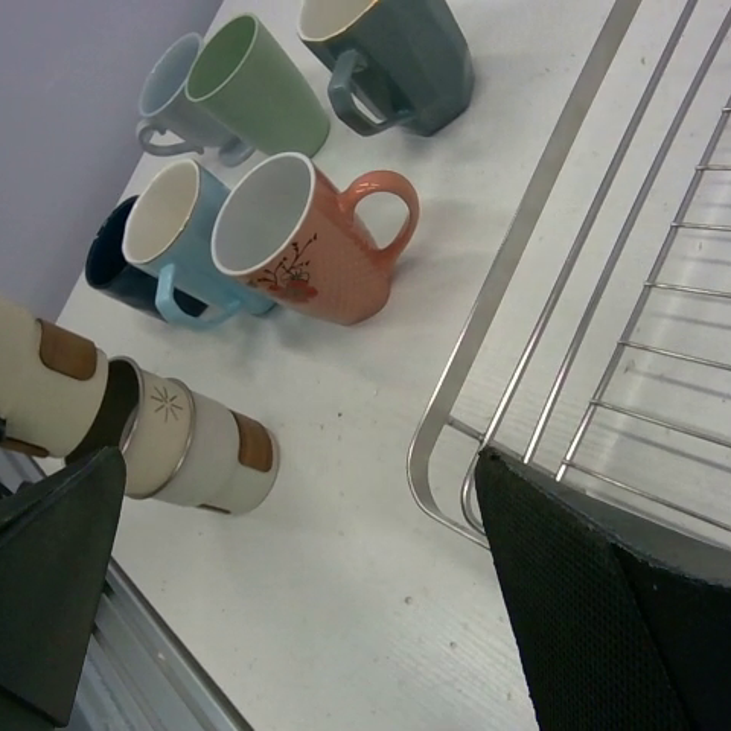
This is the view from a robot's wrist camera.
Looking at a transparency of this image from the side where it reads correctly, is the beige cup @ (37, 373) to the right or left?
left
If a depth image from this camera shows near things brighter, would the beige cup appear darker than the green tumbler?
no
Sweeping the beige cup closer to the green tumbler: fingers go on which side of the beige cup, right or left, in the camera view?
left
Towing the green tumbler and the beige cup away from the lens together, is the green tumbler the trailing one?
no
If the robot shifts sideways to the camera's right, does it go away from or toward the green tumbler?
away from
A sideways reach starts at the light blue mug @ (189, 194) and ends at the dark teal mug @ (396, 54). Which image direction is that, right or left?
right
